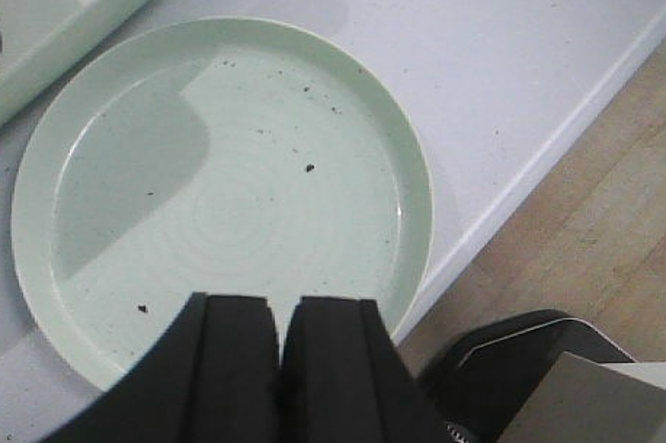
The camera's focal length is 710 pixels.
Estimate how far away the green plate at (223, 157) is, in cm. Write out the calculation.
Physical size ≈ 18.4 cm
Edge pixels: (11, 231), (421, 151)
Size in pixels = √((421 - 11)² + (231 - 151)²) = 418 px
Distance from the camera = focal length · physical size / size in pixels = 710 · 18.4 / 418 = 31.3 cm
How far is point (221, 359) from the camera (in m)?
0.095
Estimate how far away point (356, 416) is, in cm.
8.3
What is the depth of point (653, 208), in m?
1.162
